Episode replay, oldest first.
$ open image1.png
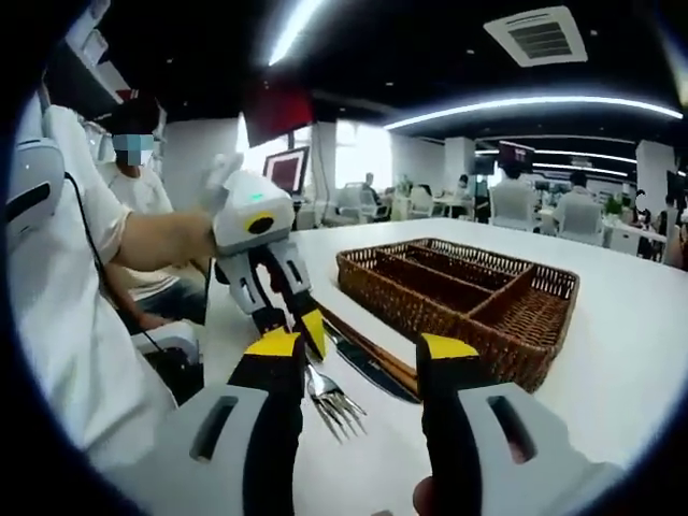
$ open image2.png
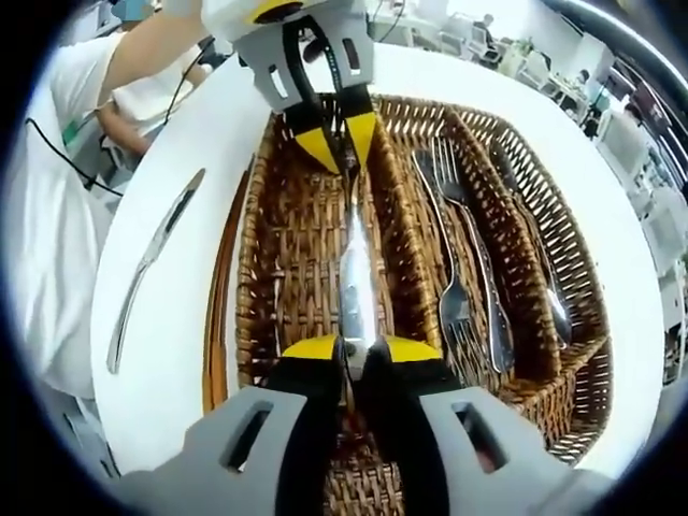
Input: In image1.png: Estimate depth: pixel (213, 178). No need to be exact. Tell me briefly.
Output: 0.15 m from the camera.
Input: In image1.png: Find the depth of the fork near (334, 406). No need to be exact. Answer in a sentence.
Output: It's about 0.14 m away.
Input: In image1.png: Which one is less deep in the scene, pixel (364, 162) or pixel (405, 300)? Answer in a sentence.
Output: Pixel (405, 300) is in front.
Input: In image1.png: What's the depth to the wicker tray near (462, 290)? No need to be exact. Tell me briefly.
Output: Depth: 0.26 m.
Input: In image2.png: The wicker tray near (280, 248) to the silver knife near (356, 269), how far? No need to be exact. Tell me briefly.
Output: About 0.05 m, straight-line.
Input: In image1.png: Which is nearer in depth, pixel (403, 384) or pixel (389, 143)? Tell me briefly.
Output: Should be pixel (403, 384).
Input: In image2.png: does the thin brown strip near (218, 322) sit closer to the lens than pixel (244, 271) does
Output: No.
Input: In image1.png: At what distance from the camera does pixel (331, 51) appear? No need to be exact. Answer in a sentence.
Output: Its depth is about 2.13 m.
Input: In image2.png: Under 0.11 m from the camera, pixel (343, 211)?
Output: No.
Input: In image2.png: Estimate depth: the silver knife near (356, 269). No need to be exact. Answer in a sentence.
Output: It's 0.14 m away.
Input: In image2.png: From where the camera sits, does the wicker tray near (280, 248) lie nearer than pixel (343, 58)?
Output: No.
